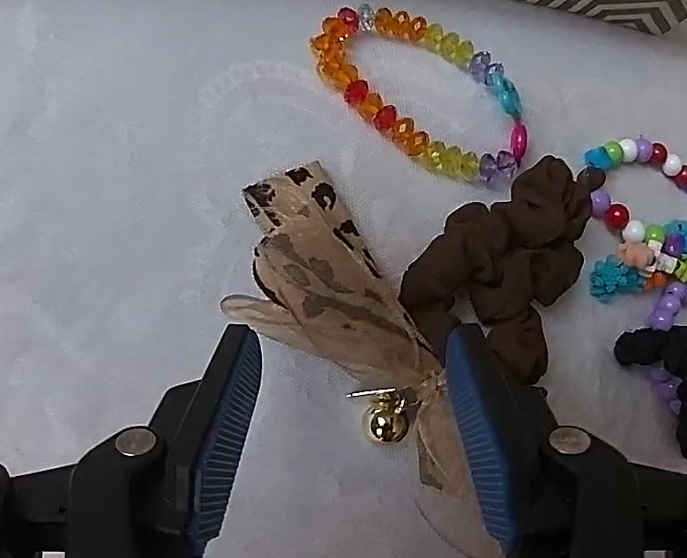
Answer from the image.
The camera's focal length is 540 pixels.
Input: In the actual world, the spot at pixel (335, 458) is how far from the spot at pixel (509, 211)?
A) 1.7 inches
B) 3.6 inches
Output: B
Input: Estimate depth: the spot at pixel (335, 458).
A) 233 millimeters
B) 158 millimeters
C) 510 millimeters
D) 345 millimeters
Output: B
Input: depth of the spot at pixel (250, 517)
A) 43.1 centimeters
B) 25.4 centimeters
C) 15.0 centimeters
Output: C
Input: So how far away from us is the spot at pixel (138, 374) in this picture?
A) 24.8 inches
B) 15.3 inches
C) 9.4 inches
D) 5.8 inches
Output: D
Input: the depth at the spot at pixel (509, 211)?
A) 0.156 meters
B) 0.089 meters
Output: A
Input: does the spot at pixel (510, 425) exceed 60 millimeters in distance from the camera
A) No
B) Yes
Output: B
